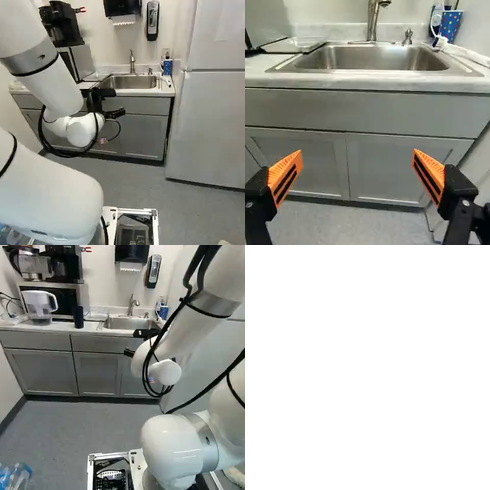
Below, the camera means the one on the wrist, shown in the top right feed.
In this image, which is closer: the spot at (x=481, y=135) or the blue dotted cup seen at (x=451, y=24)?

spot at (x=481, y=135)

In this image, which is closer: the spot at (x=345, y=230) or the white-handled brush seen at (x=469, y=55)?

white-handled brush seen at (x=469, y=55)

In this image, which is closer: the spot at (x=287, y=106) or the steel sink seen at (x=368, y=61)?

spot at (x=287, y=106)

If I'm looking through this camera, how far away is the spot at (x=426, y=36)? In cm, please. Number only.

83.0

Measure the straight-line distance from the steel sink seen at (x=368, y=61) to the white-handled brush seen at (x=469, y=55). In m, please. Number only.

0.454

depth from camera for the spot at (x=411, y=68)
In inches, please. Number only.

30.4

